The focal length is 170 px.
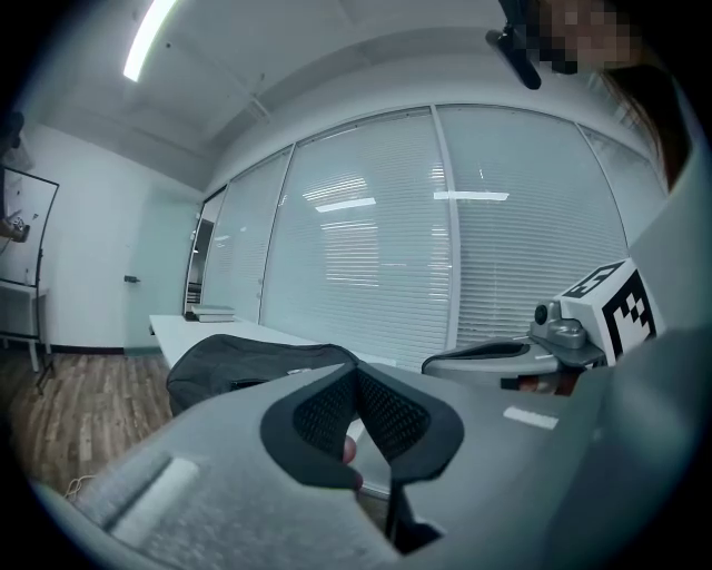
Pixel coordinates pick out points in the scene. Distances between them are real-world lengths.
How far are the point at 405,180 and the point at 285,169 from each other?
1000 millimetres

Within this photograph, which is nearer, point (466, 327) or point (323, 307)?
point (466, 327)

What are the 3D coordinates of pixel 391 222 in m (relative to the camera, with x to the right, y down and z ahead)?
(0.169, -0.298, 0.787)

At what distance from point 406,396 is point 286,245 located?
1.116m

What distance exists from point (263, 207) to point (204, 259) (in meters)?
1.817

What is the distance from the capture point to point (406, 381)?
8.0 centimetres

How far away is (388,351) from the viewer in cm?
71.3

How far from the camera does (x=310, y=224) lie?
976 millimetres

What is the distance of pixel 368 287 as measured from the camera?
0.788 meters

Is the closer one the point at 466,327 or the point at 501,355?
the point at 501,355

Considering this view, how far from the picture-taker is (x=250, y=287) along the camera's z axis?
111.4cm

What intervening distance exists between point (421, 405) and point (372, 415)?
44 mm

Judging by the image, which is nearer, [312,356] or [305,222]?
[312,356]

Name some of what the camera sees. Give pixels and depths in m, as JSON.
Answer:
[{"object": "bag", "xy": [239, 363], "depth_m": 0.349}]

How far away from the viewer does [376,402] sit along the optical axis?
0.270 feet

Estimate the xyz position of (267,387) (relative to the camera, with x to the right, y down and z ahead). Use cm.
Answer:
(-4.3, 5.1, 6.9)

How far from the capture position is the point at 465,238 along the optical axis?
0.642 metres

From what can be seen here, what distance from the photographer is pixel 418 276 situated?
2.322 feet
